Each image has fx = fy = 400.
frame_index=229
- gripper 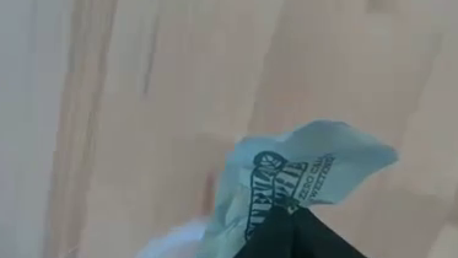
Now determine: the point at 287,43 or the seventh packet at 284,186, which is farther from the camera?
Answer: The point at 287,43
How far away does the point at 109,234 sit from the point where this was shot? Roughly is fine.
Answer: 0.27 m
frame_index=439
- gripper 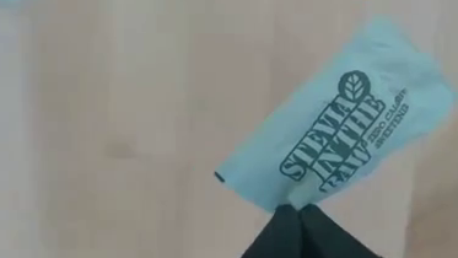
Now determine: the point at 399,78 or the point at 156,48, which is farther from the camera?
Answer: The point at 156,48
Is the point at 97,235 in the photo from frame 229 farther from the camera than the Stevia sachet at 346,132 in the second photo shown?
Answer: Yes
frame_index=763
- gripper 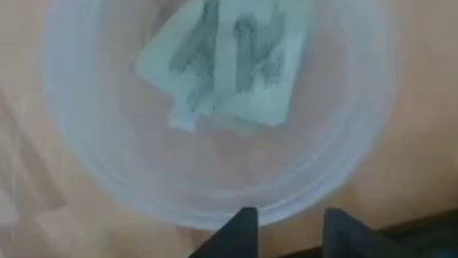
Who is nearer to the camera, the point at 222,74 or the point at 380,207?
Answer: The point at 222,74
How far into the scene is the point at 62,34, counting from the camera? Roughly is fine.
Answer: 0.17 m
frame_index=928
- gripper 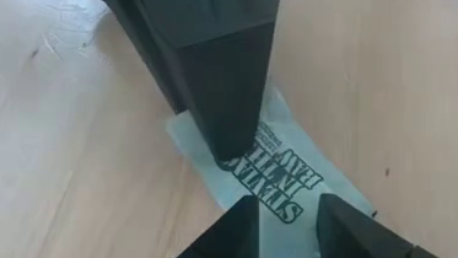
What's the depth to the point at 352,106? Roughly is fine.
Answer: 0.12 m
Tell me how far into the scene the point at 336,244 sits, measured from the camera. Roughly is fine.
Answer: 0.09 m
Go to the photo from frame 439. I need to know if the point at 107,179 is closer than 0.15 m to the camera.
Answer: No
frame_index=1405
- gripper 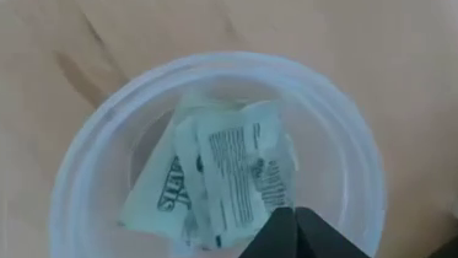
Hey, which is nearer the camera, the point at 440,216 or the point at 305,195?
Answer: The point at 305,195
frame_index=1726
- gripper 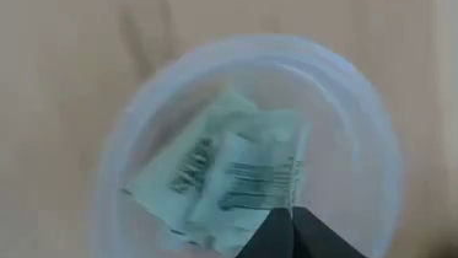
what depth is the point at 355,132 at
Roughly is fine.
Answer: 0.19 m
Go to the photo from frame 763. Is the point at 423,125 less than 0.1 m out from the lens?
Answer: No
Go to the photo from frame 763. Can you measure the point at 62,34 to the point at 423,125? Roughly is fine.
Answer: 0.16 m
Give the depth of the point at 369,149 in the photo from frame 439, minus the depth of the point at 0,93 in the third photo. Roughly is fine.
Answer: -0.07 m
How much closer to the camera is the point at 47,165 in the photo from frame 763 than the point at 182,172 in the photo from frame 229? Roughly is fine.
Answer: 0.07 m
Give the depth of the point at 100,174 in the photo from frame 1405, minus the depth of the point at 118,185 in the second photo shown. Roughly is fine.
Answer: -0.09 m
